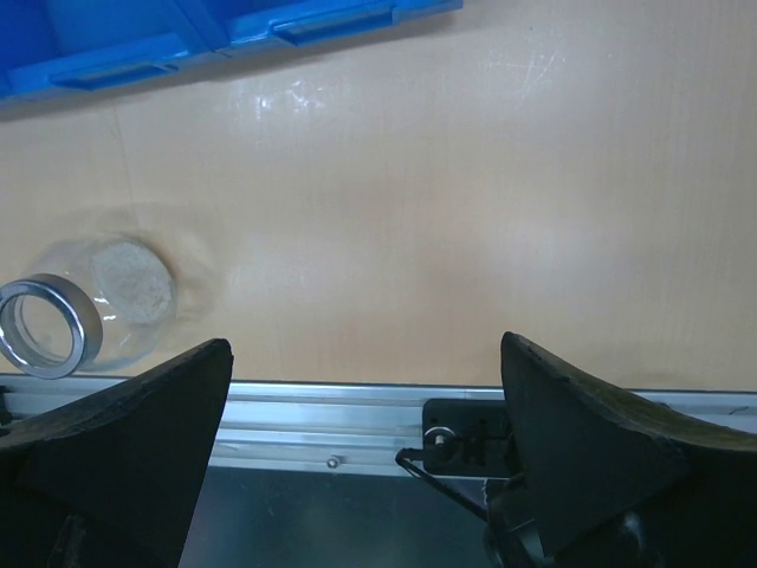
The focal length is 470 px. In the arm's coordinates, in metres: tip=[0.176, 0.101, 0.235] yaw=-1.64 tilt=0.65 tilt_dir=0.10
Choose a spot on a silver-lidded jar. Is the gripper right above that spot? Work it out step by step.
Silver-lidded jar: at (92, 307)
Going straight down, the gripper lands at: (410, 247)
Gap right in the image ≈ -0.199 m
Gap up in the image ≈ -0.027 m
Image right, in the arm's axes = (cos(yaw), sin(yaw)) = (cos(-1.64), sin(-1.64)) = (-0.069, -0.998)
Image up, in the arm's axes = (-sin(yaw), cos(yaw)) = (0.998, -0.069)
Move = gap right × image right + gap up × image up = -0.199 × (-0.069, -0.998) + (-0.027) × (0.998, -0.069) = (-0.013, 0.200) m
New position = tip + move = (0.176, 0.101) + (-0.013, 0.200) = (0.163, 0.301) m
Length of the move = √((-0.013)² + 0.200²) = 0.200 m
Lined up (within 0.02 m)? 0.200 ≥ 0.02, so no
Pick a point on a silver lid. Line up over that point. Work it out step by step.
Silver lid: at (51, 289)
Going straight down, the gripper lands at: (410, 247)
Gap right in the image ≈ -0.215 m
Gap up in the image ≈ -0.013 m
Image right, in the arm's axes = (cos(yaw), sin(yaw)) = (cos(-1.64), sin(-1.64)) = (-0.069, -0.998)
Image up, in the arm's axes = (-sin(yaw), cos(yaw)) = (0.998, -0.069)
Move = gap right × image right + gap up × image up = -0.215 × (-0.069, -0.998) + (-0.013) × (0.998, -0.069) = (0.002, 0.215) m
New position = tip + move = (0.176, 0.101) + (0.002, 0.215) = (0.178, 0.316) m
Length of the move = √(0.002² + 0.215²) = 0.215 m
Already lined up (within 0.02 m)? 0.215 ≥ 0.02, so no
